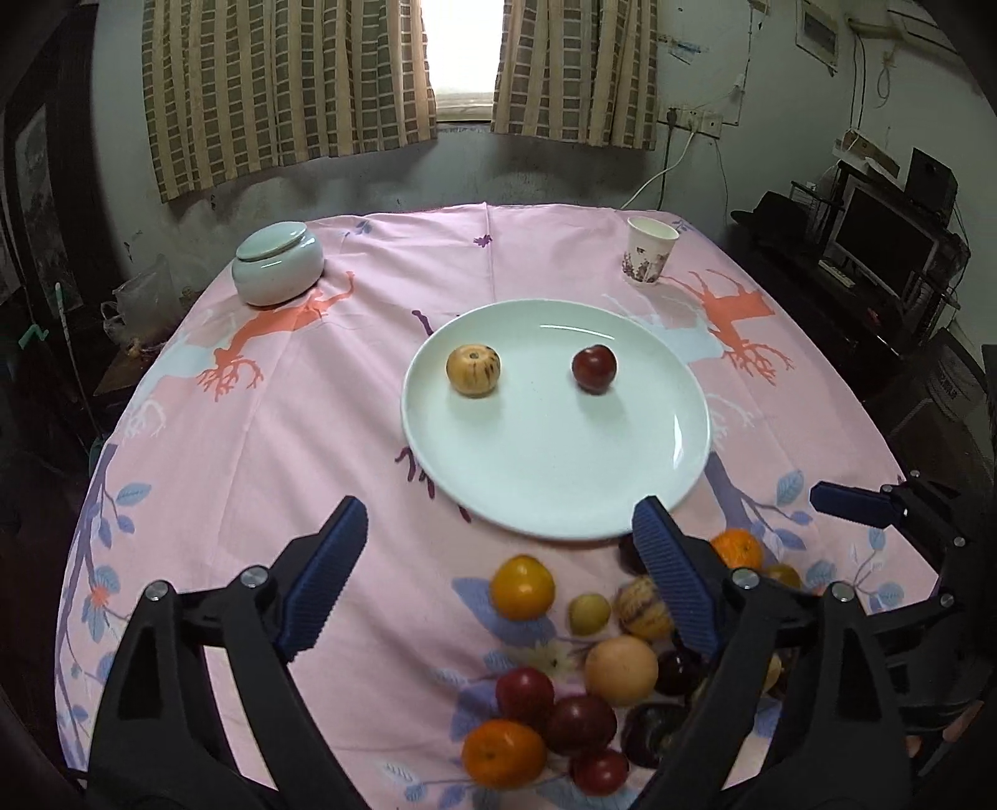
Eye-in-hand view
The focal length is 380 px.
Comparing the dark red plum and the white lidded jar, the physically smaller object is the dark red plum.
the white plate located at column 549, row 486 is the destination; in depth from the camera, the white lidded jar goes closer
The photo shows the white lidded jar, relative to the yellow purple-streaked fruit located at column 474, row 369, on the left.
In image terms, the vertical direction the white plate located at column 549, row 486 must move to reach the white lidded jar is up.
For the white plate located at column 549, row 486 to get to the white lidded jar, it must be dragged across the image to the left.
